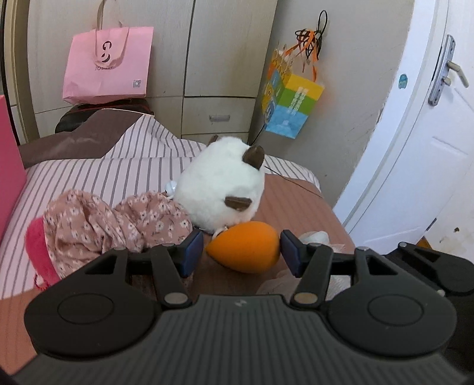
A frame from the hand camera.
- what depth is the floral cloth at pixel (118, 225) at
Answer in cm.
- It's 11.9 centimeters away.
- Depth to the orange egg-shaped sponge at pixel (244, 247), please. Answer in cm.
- It's roughly 14.0 centimeters from the lens.
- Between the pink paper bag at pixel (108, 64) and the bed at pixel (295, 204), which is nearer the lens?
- the bed
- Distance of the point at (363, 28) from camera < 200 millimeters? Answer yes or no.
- no
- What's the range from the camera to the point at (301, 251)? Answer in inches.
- Around 4.2 inches.
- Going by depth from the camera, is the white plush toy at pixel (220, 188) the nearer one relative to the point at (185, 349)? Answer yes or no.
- no
